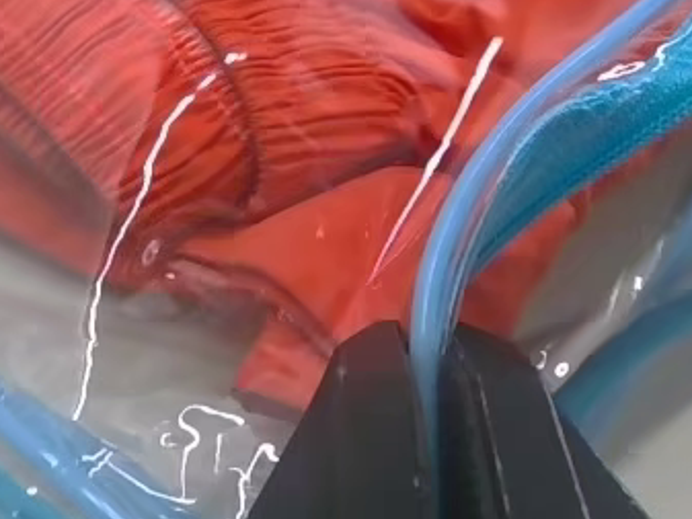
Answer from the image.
[request] Need to know how much deeper the point at [317, 144] is than the point at [524, 464]. Measure in inches.
[reply] Along the viewing axis, the point at [317, 144] lies beyond the point at [524, 464] by 3.0 in.
[request] Work out how far the point at [434, 392] is from the camera's viewpoint. Measure in inches.
[reply] From the viewpoint of this photo, the point at [434, 392] is 3.3 in away.
[request] How far is the point at [317, 144] from the point at [524, 464]? Measure in inches.
[reply] Between the point at [317, 144] and the point at [524, 464], the distance is 3.4 in.
[request] does the point at [407, 497] exceed 1 in in distance from the camera
Reply YES or NO.
[reply] YES
[request] Straight-line distance, the point at [487, 493] to the point at [571, 489]? Measure in inches.
[reply] The point at [571, 489] lies at a distance from the point at [487, 493] of about 0.3 in.
[request] Could you tell me how far apart the point at [407, 497] and the point at [434, 392] really are? Measure in inches.
[reply] The real-world distance between the point at [407, 497] and the point at [434, 392] is approximately 0.9 in.
[request] What's the distance from my viewpoint to the point at [571, 489]? Measure in inches.
[reply] In camera coordinates, the point at [571, 489] has a depth of 2.5 in.
